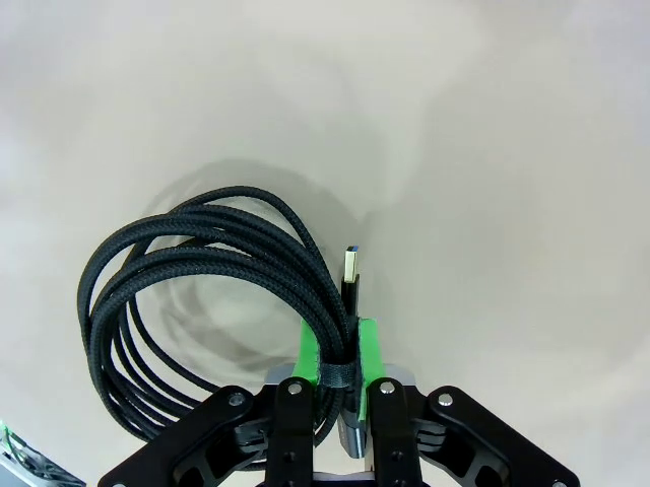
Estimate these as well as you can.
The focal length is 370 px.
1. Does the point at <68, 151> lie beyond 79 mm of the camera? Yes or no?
Yes.
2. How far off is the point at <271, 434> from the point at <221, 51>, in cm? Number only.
14.6
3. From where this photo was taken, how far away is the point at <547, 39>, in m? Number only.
0.124
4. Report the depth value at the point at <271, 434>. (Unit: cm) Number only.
8.4
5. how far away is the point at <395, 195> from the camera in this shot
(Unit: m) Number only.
0.154
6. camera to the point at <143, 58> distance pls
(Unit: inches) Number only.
5.5
